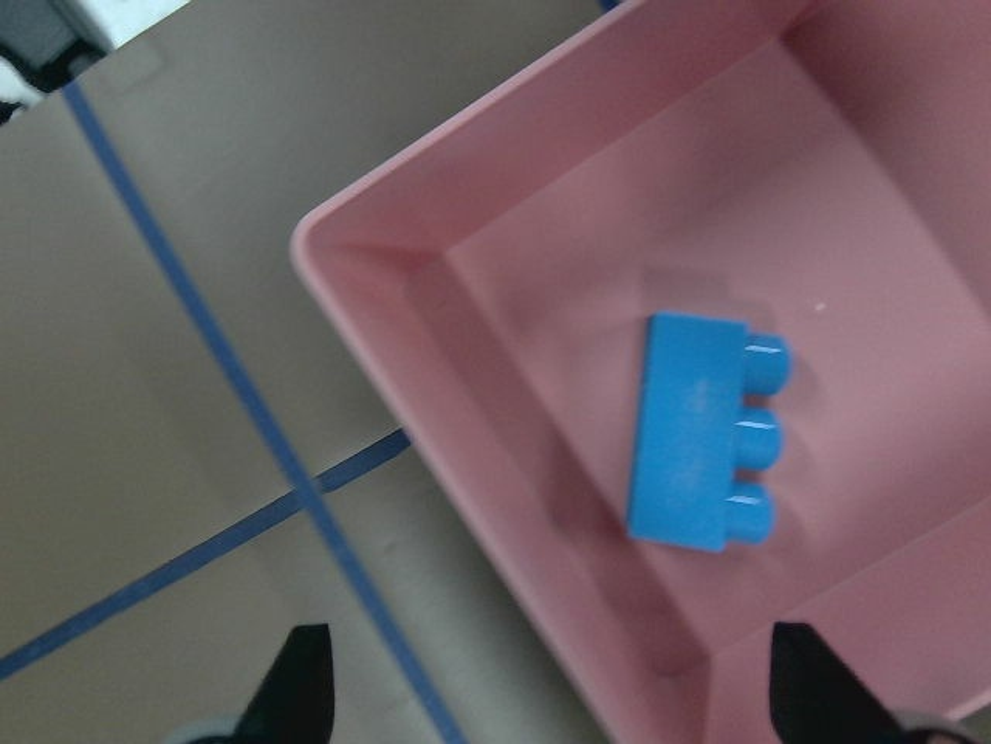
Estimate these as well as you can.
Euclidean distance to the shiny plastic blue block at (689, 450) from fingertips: 15 cm
